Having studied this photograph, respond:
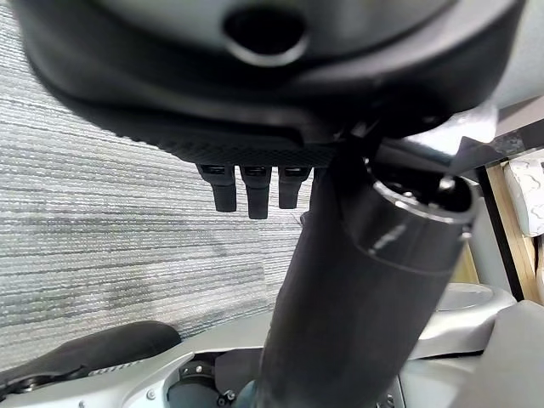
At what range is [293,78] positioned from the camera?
1.86 inches

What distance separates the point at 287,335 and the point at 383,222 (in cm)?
4.6

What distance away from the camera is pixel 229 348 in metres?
0.16

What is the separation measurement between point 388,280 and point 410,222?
15 millimetres

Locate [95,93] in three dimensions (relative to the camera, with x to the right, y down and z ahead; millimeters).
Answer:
(-35, -22, 47)

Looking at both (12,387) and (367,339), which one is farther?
(12,387)

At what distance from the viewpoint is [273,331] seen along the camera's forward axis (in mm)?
85

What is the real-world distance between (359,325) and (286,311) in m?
0.02

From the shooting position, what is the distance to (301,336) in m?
0.07

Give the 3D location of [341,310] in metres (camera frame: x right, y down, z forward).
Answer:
(0.014, 0.024, 0.064)

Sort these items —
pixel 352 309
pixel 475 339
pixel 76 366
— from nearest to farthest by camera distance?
pixel 352 309 → pixel 475 339 → pixel 76 366

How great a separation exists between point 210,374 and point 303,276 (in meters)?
0.13

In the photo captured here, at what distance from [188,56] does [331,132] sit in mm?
33

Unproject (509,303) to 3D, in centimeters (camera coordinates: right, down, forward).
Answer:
(12.1, 4.7, 13.7)

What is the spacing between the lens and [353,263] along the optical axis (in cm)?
5.9

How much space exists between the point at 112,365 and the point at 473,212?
246mm

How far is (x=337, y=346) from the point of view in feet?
0.22

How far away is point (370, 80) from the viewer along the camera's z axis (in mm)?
47

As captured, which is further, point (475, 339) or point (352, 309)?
point (475, 339)

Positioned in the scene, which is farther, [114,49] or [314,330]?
[314,330]

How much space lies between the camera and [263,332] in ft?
0.54

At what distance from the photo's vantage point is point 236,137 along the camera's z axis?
0.207ft

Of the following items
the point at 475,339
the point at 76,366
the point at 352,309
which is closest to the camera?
the point at 352,309
